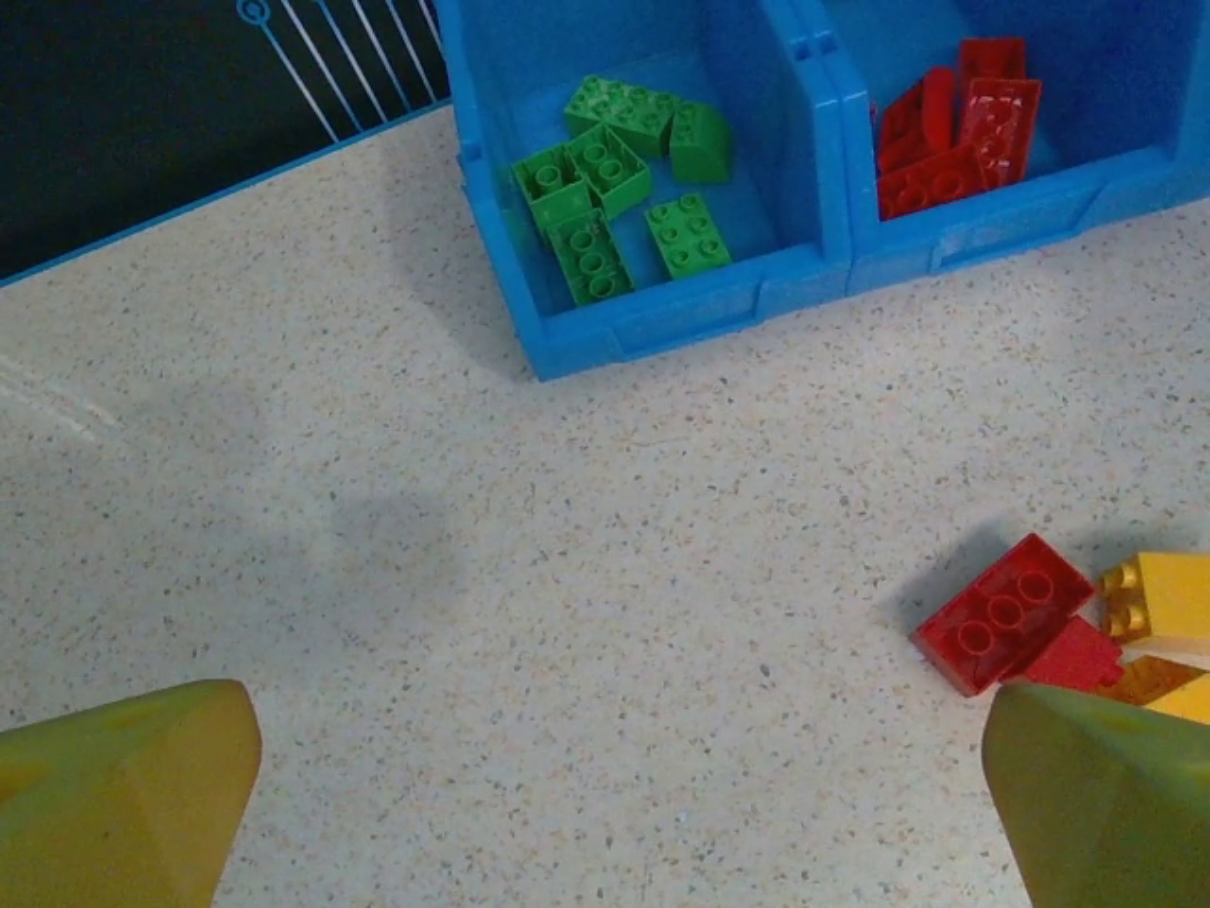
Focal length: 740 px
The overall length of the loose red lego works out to 0.067 meters.
